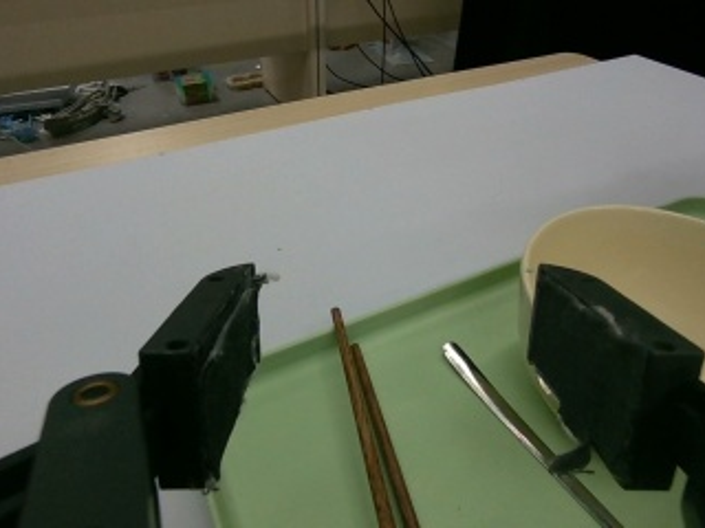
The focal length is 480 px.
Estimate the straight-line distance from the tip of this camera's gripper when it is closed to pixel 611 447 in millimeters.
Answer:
53

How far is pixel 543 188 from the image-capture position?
0.366 metres

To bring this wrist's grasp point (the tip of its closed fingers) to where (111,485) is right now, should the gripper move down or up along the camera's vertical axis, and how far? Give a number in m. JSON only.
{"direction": "down", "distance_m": 0.017}

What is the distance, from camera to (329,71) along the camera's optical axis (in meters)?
2.159

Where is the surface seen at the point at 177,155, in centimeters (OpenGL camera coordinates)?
(-14.5, 9.0, -39.3)

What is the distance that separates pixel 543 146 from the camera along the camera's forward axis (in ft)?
1.372

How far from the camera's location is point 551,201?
0.352 meters

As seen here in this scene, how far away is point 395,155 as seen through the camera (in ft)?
1.310

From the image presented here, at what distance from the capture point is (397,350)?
24.1 cm

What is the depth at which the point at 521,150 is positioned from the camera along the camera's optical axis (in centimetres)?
41.0

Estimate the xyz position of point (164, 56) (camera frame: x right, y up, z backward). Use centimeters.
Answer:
(-57.2, 63.3, -144.0)

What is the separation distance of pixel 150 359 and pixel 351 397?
158mm

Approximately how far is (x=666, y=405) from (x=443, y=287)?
193 millimetres

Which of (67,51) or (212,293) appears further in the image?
(67,51)

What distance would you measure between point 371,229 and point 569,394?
240 mm

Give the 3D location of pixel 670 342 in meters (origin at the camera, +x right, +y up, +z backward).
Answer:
(0.047, -0.012, -0.070)

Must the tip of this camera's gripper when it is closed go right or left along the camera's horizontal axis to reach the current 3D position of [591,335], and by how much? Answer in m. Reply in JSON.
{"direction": "right", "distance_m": 0.029}

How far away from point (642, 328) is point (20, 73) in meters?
1.653

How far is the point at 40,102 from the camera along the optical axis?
197.3cm

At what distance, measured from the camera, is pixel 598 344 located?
0.079 m

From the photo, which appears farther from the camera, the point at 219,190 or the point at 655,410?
the point at 219,190

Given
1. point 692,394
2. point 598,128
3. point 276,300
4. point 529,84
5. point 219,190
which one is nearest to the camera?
point 692,394

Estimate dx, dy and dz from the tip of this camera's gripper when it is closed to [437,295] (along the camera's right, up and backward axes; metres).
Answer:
(0.035, -0.011, -0.147)

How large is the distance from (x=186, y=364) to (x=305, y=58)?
1789mm

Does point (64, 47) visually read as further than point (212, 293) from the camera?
Yes

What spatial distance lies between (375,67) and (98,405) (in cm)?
229.7

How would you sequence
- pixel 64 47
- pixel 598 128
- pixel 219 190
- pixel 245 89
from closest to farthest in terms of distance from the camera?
pixel 219 190
pixel 598 128
pixel 64 47
pixel 245 89
